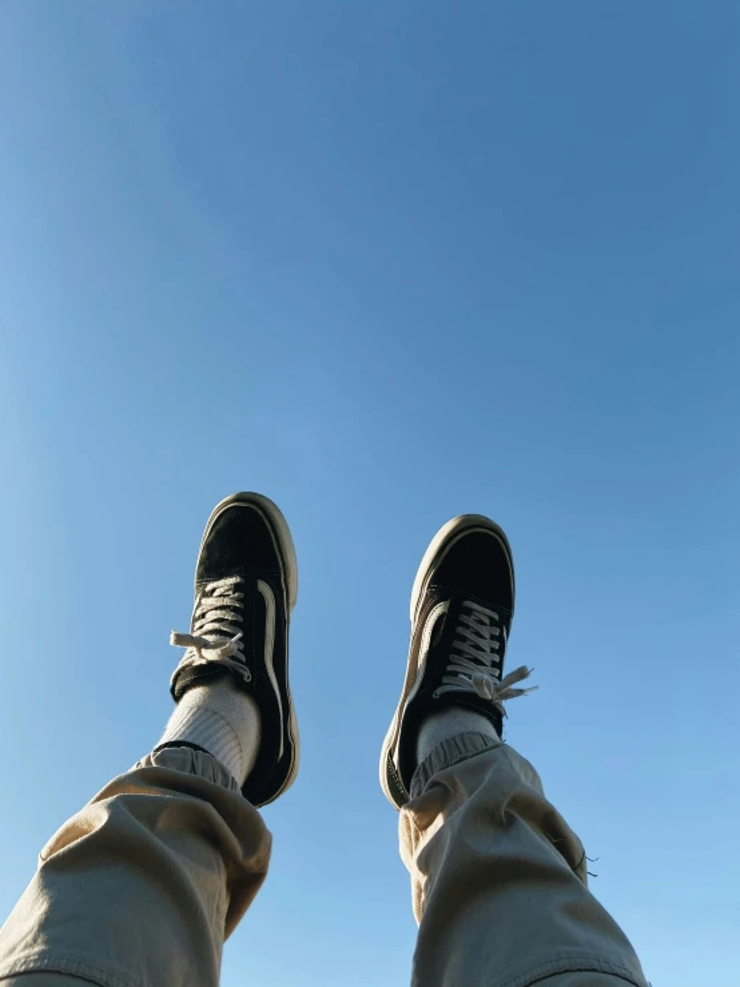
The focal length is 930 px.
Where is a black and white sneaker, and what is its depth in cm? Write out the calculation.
Pixel: (246, 627)
Edges: (235, 496), (265, 803)
Apparent size = √((265 - 235)² + (803 - 496)²) = 308 px
True size ≈ 28.3 cm
Distance = focal length × true size / apparent size = 930 × 28.3 / 308 = 85.5 cm
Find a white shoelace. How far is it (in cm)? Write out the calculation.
Pixel: (481, 659)
Edges: (465, 600), (504, 715)
Apparent size = √((504 - 465)² + (715 - 600)²) = 121 px
True size ≈ 11.0 cm
Distance = focal length × true size / apparent size = 930 × 11.0 / 121 = 84.5 cm
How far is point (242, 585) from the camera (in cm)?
88.2
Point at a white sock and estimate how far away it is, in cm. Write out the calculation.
Pixel: (218, 724)
Edges: (185, 695), (255, 757)
Apparent size = √((255 - 185)² + (757 - 695)²) = 94 px
True size ≈ 7.0 cm
Distance = focal length × true size / apparent size = 930 × 7.0 / 94 = 69.3 cm
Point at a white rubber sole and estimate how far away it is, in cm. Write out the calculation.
Pixel: (289, 589)
Edges: (259, 496), (289, 787)
Apparent size = √((289 - 259)² + (787 - 496)²) = 293 px
True size ≈ 29.0 cm
Distance = focal length × true size / apparent size = 930 × 29.0 / 293 = 92.0 cm
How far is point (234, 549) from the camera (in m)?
0.915
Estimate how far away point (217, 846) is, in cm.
51.6
